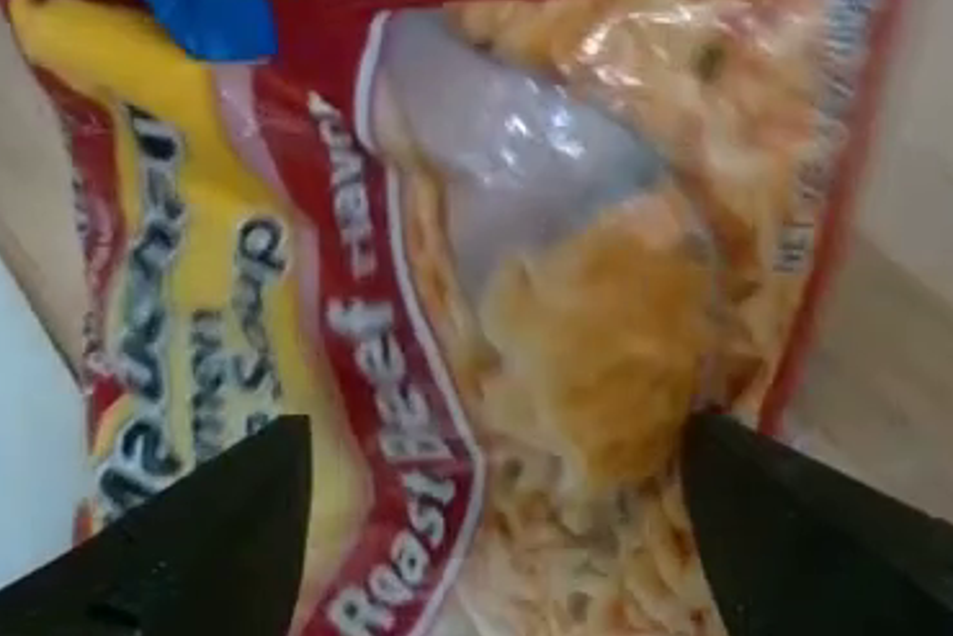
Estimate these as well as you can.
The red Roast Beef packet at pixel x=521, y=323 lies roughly 2.0 cm from the fingertips.
